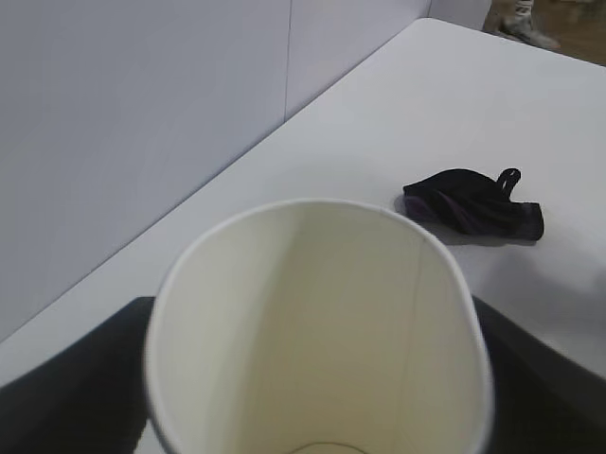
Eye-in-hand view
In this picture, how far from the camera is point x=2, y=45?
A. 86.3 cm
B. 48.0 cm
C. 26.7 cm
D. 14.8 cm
C
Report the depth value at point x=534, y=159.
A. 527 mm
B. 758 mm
A
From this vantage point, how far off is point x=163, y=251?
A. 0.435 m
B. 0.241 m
A
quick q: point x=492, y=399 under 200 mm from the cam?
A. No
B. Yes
B
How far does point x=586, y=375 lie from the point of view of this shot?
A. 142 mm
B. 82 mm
B
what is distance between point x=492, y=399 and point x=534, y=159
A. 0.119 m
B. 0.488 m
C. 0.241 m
B
